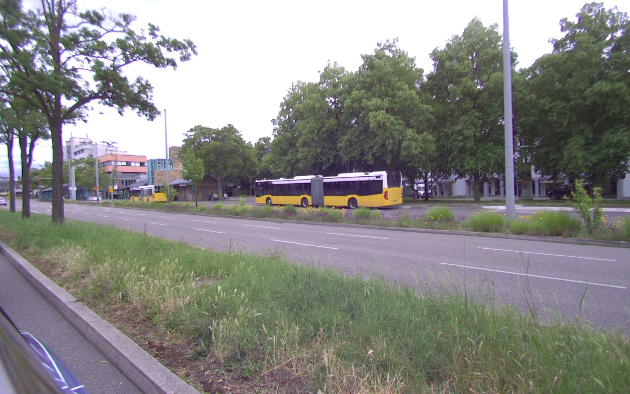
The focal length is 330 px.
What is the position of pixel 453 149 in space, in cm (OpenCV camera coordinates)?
(1262, -397, 2879)

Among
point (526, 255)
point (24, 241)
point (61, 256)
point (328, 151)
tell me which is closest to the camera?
point (61, 256)

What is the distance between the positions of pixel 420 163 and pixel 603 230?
1711 centimetres

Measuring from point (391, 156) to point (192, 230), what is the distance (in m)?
18.5

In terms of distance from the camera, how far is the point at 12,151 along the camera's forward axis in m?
26.1

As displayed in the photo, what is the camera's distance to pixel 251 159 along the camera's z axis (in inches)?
2095

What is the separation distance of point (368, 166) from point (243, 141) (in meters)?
27.1

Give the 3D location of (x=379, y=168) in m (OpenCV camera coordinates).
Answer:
(6.81, -2.62, 32.26)

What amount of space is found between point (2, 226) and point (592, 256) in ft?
71.7

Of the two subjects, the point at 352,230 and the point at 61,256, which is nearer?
the point at 61,256

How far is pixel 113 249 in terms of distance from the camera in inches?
297

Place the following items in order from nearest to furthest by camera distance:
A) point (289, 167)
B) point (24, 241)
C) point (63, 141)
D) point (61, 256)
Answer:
point (61, 256)
point (24, 241)
point (63, 141)
point (289, 167)

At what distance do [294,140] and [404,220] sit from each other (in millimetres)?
27211

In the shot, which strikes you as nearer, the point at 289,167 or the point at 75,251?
the point at 75,251

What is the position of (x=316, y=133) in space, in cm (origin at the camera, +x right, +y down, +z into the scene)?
(63, -621, 3375)

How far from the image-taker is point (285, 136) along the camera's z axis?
40324 millimetres

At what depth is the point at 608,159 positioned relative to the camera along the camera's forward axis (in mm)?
23011

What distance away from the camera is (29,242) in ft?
30.0

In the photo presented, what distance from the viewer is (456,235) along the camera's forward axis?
12713mm

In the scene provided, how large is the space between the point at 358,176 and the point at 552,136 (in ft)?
52.4

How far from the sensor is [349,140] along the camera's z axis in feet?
98.2

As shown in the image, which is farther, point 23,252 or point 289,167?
point 289,167

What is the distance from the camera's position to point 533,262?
23.8ft
